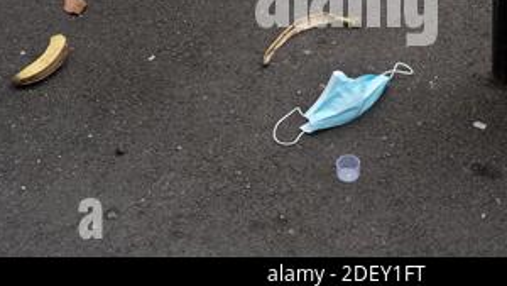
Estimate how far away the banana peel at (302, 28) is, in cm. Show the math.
Edge pixels: (261, 62), (357, 21)
True size ≈ 36.1 cm
Size in pixels = √((357 − 261)² + (62 − 21)²) = 104 px
Focal length ≈ 1090 px
Distance from the camera = focal length × true size / size in pixels = 1090 × 36.1 / 104 = 378.4 cm
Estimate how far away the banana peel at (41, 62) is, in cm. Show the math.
Edge pixels: (65, 36), (17, 86)
True size ≈ 23.2 cm
Size in pixels = √((65 − 17)² + (86 − 36)²) = 69 px
Distance from the camera = focal length × true size / size in pixels = 1090 × 23.2 / 69 = 366.5 cm
